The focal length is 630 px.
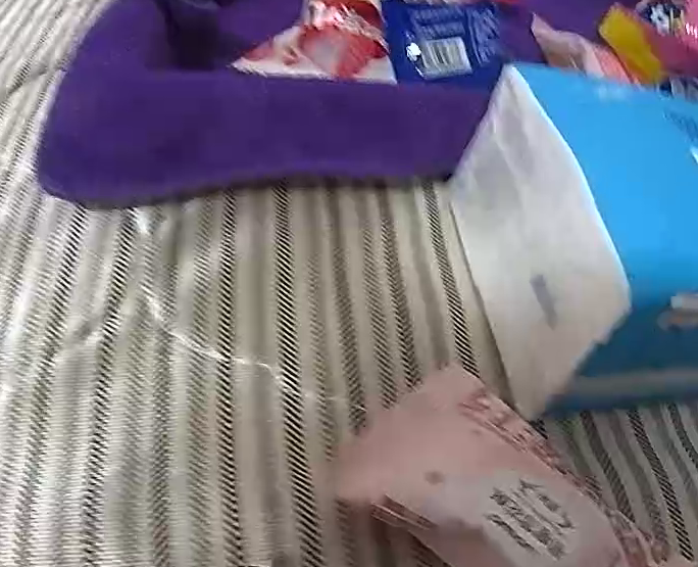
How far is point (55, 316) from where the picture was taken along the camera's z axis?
0.155 m

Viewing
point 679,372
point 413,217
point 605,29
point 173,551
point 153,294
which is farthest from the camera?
point 605,29

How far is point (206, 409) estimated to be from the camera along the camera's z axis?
14.4 centimetres

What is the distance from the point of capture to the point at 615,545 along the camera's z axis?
0.112 m

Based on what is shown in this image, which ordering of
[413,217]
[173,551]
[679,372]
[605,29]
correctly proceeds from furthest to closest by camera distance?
[605,29] > [413,217] > [679,372] > [173,551]

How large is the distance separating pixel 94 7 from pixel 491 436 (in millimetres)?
269

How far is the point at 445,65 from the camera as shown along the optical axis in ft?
0.680

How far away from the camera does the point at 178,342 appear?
0.155 metres

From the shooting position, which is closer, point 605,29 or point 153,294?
point 153,294

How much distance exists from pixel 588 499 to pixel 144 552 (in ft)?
0.313

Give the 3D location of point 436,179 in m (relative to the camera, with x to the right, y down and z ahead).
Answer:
(0.028, -0.035, 0.208)

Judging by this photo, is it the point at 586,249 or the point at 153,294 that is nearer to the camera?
the point at 586,249

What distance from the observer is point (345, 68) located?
21.8 centimetres

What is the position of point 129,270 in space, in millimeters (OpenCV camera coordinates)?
(-61, -6, 168)

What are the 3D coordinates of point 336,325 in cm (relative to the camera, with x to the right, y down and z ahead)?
(-0.3, 1.1, 16.5)

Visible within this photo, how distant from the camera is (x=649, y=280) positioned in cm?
11.5

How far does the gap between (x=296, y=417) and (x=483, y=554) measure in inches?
2.22

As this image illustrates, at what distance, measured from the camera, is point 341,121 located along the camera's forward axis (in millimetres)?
178

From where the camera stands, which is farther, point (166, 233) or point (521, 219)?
point (166, 233)

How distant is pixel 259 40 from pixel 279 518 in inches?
7.58

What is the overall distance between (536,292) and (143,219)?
0.373 feet

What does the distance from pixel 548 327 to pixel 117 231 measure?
0.404ft

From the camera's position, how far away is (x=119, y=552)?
119mm
